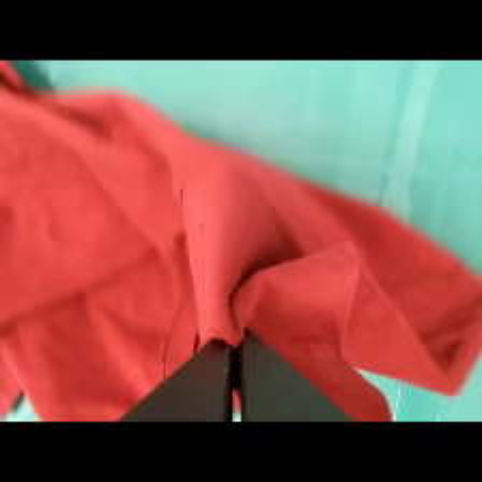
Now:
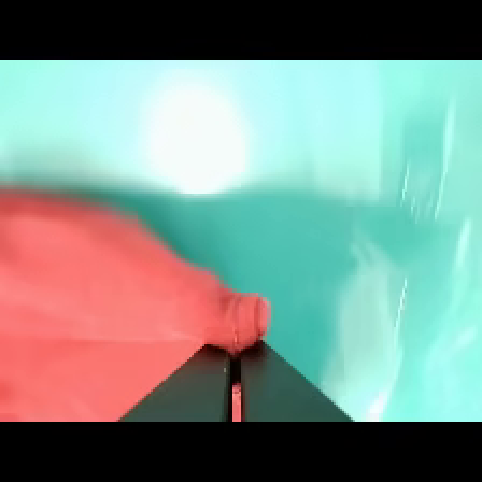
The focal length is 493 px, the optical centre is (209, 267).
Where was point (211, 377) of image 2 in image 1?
on the gripper
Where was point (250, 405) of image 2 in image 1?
on the gripper
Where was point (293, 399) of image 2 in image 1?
on the gripper
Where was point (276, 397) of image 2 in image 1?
on the gripper
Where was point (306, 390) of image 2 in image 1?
on the gripper
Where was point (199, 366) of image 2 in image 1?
on the gripper
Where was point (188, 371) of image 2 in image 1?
on the gripper
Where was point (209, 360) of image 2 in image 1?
on the gripper
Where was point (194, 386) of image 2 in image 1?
on the gripper
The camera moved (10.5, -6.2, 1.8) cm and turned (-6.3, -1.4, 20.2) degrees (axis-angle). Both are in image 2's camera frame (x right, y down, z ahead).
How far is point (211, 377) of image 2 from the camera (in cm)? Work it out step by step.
In image 1: it moves with the camera, so can't triangulate
Estimated depth ≈ 12.6 cm
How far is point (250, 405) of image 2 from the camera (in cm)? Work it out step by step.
In image 1: it moves with the camera, so can't triangulate
Estimated depth ≈ 11.4 cm
